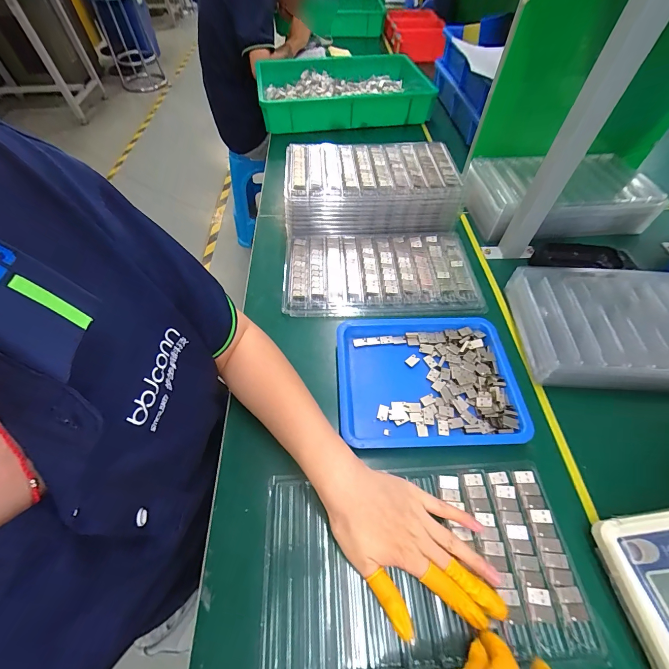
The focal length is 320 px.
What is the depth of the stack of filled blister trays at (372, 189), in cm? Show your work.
Endpoints: (283, 190), (462, 186)
True size ≈ 32.3 cm
Apparent size = √((462 - 283)² + (190 - 186)²) = 179 px
Distance from the camera = focal length · true size / apparent size = 320 · 32.3 / 179 = 57.7 cm
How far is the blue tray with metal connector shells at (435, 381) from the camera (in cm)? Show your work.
Endpoints: (337, 382), (517, 382)
True size ≈ 22.6 cm
Apparent size = 517 - 337 = 180 px
Distance from the camera = focal length · true size / apparent size = 320 · 22.6 / 180 = 40.2 cm
